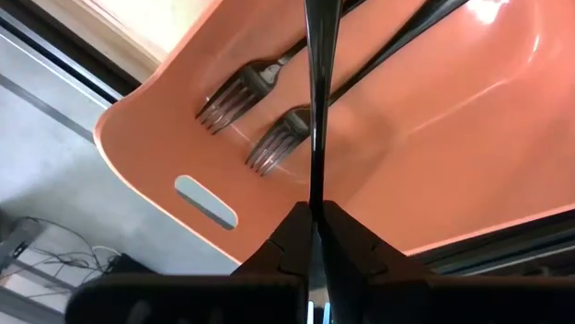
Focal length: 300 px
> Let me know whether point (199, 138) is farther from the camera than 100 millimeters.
yes
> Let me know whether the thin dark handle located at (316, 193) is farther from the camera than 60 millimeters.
yes
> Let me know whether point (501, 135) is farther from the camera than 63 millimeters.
yes
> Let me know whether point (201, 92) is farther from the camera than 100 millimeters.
yes
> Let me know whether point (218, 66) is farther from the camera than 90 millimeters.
yes
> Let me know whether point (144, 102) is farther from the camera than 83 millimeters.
yes
